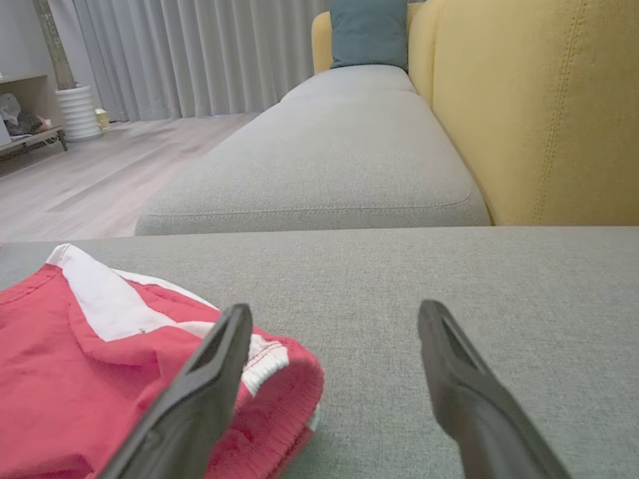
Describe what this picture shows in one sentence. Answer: Two open gripper fingers are in front of a grey and yellow sofa with a red and white piece of fabric lying on it, in a room with a wood-look floor and grey curtains.
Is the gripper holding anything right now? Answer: No, its fingers are open and empty.
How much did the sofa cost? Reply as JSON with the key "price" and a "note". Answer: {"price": null, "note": "The price can't be told from the photo."}
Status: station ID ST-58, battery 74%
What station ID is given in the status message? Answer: ST-58
Let me know whether pixel (75, 164) is farther from the camera than 6 m. Write 1 for yes and 0 for no. Answer: 0
How much more remote from the camera is pixel (238, 51) than pixel (446, 108) in m? Answer: about 2.51 m
I'd like to know which is nearer the camera: the garment at (44, 367) or pixel (336, 66). Answer: the garment at (44, 367)
